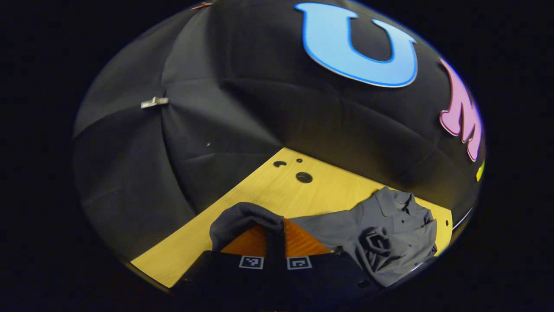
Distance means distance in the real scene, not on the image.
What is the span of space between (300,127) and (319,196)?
252 millimetres

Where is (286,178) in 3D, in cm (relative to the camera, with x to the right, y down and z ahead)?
(3.1, 6.6, 40.8)

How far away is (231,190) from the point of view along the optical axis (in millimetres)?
341

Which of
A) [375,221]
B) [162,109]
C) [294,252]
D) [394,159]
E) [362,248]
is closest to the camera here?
[294,252]

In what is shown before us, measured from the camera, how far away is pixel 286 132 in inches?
19.26

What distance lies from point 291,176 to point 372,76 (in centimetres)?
38.8

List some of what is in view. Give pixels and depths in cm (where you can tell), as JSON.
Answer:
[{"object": "wooden table", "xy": [277, 182], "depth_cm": 39.1}, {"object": "grey collared shirt", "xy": [389, 229]}]

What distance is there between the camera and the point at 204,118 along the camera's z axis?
0.433m

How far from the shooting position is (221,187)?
0.585 m

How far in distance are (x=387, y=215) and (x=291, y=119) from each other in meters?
0.448

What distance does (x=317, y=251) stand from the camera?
7.6 cm

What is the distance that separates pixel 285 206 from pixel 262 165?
18.6 cm

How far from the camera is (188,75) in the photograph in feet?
1.113

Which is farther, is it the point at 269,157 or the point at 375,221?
the point at 269,157

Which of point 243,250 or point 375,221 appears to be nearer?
point 243,250

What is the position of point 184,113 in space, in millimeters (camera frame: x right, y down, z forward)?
(-331, -186, 393)

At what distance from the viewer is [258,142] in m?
0.538

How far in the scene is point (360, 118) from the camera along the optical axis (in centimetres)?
30.0
